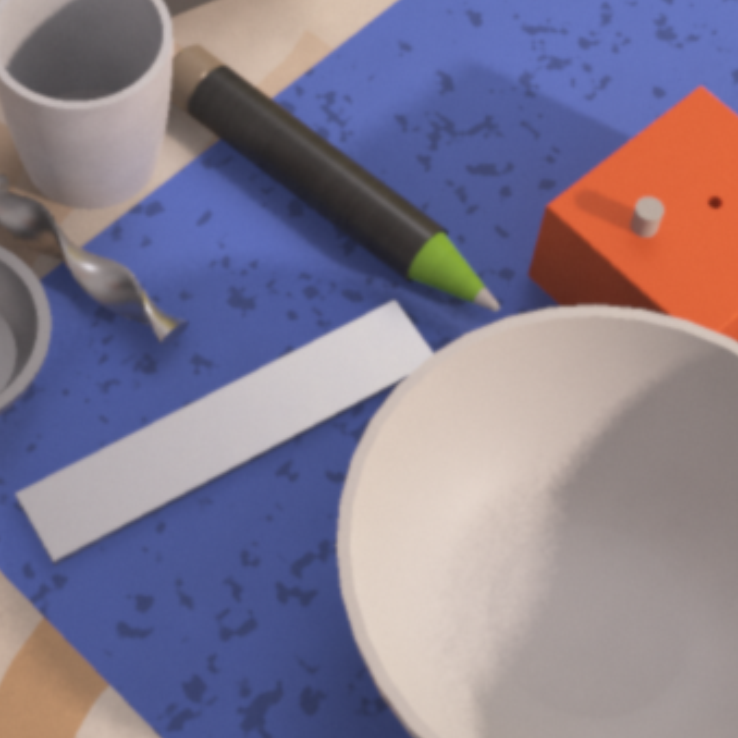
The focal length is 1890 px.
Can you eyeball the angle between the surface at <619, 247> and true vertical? 90 degrees.
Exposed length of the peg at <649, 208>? 0.3 inches.
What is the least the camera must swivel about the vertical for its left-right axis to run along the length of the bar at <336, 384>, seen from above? 32 degrees.
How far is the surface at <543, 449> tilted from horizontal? 43 degrees.
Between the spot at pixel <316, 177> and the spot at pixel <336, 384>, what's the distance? 2.3 inches.
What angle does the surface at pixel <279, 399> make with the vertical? 90 degrees.
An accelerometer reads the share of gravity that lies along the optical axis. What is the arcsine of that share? 61 degrees.
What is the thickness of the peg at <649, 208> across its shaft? 0.3 inches.
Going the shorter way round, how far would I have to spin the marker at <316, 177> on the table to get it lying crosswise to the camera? 41 degrees.
